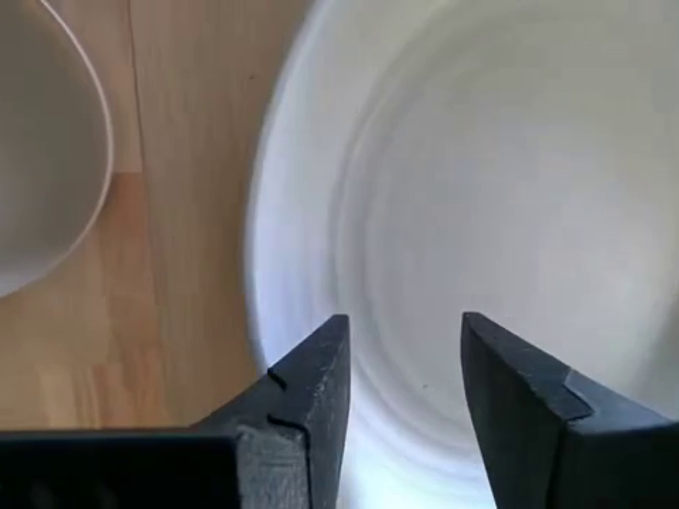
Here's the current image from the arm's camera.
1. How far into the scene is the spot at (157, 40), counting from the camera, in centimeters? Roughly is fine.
13 centimeters
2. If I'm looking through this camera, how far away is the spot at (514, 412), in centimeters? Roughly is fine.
7 centimeters
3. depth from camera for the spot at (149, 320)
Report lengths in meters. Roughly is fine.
0.30 meters
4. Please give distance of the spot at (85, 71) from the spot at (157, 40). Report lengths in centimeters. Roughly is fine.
16 centimeters
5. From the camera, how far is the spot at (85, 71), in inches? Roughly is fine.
10 inches
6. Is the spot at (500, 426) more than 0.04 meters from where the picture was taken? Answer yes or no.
yes
